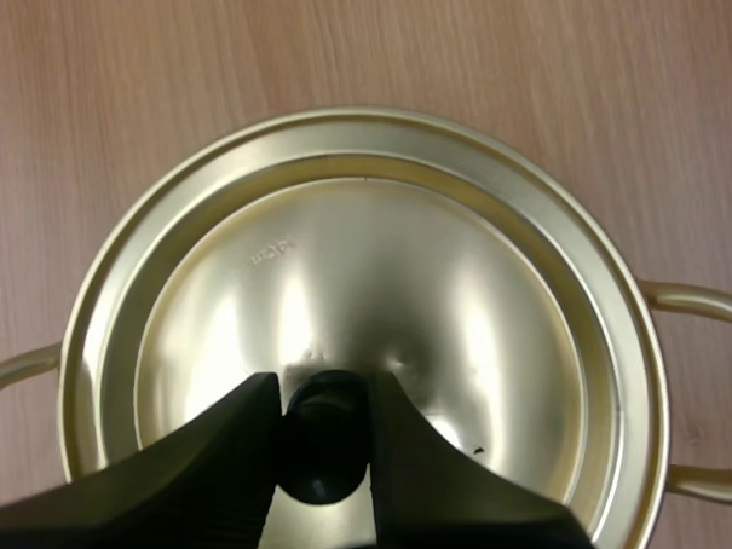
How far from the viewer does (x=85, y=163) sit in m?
0.224

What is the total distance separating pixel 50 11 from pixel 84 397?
193mm

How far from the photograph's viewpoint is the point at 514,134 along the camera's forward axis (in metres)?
0.204

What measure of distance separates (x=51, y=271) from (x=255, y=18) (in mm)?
154

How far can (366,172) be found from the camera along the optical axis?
0.150 meters

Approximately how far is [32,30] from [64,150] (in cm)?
6.0

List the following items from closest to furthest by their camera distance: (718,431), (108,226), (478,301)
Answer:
(478,301) < (718,431) < (108,226)

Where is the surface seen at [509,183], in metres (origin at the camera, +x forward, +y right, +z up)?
(0.140, 0.043, 0.028)

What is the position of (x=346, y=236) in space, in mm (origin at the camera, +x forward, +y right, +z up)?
(151, -6, 12)

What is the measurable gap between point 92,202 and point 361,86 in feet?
0.453

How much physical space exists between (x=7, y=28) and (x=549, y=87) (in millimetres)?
258

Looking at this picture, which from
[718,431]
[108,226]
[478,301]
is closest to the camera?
[478,301]

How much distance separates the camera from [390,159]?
146 mm

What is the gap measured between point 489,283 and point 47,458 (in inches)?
8.94

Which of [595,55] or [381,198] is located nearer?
[381,198]

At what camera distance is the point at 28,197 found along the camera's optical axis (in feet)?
0.749

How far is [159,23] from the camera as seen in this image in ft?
0.718

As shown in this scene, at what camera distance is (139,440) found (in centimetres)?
15.5

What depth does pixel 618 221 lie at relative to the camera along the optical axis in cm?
19.8

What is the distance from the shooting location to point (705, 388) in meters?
0.191

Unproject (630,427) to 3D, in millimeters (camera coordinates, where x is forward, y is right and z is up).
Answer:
(134, 77, -44)

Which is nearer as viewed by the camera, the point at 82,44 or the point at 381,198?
the point at 381,198

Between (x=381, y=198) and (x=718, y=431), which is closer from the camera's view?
(x=381, y=198)
